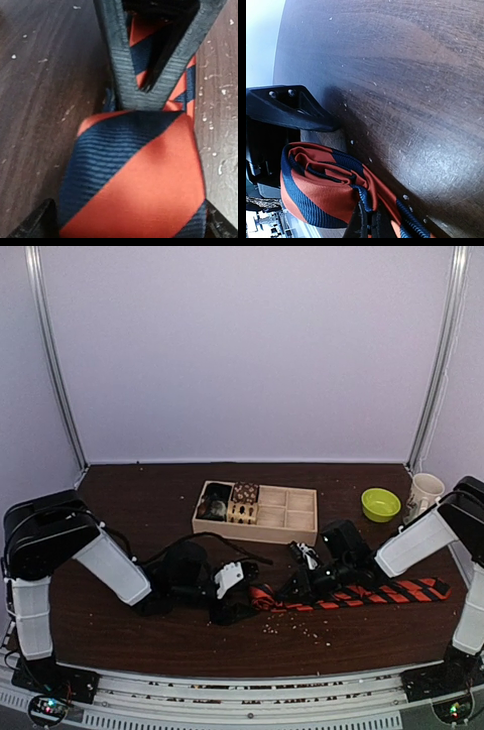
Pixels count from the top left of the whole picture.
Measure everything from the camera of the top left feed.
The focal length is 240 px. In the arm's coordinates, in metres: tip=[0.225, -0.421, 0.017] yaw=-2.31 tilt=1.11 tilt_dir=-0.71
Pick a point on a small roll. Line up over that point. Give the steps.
Small roll: pixel (131, 188)
Where the gripper would land: (126, 213)
Gap right in the image ≈ 0.003 m
Gap up in the image ≈ 0.000 m
Image right, in the arm's axes = (cos(yaw), sin(yaw)) = (cos(-2.31), sin(-2.31)) = (-0.674, -0.739)
Image up, in the arm's axes = (-sin(yaw), cos(yaw)) = (0.739, -0.674)
Move = gap right × image right + gap up × image up = 0.003 × (-0.674, -0.739) + 0.000 × (0.739, -0.674) = (-0.002, -0.002) m
Goal = tip + move = (0.225, -0.421) + (-0.002, -0.002) = (0.223, -0.423) m
Length of the move = √((-0.002)² + (-0.002)²) = 0.003 m
Lined up to begin with (within 0.02 m)? 0.003 < 0.02, so yes
